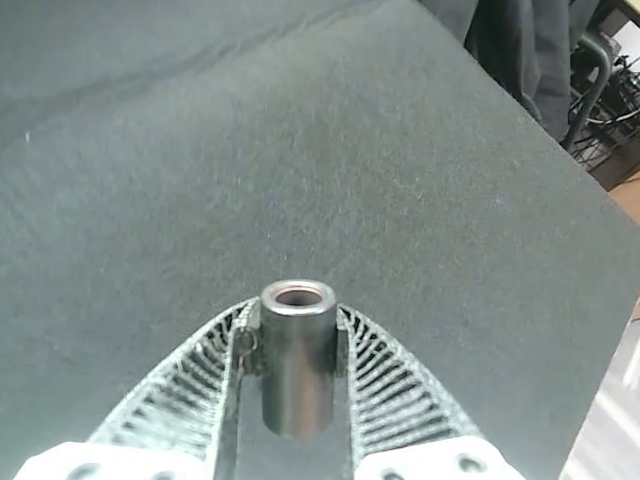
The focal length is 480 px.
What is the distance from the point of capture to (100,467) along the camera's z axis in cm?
7.3

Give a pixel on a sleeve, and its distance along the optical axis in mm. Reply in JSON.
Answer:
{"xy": [298, 375], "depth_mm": 120}

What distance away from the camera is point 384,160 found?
12.35 inches

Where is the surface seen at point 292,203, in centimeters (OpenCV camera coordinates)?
(-1.5, -2.0, 26.8)

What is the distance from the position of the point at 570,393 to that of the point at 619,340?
6.7 centimetres

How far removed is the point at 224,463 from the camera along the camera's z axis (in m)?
0.084

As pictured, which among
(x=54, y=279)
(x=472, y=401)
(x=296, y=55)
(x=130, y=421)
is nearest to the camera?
(x=130, y=421)

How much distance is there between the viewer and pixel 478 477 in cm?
7.5

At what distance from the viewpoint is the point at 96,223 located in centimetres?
21.9

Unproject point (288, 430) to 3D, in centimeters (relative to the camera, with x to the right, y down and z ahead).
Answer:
(-0.8, 4.9, 12.5)

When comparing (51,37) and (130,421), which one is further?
(51,37)

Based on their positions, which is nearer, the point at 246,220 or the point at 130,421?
the point at 130,421

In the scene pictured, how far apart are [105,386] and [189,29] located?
0.226 m

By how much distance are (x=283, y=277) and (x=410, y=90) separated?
0.200 metres

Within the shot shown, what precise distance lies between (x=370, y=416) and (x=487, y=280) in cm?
22.4

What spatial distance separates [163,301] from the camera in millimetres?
213

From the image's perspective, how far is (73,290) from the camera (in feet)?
0.657

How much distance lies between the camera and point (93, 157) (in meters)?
0.235
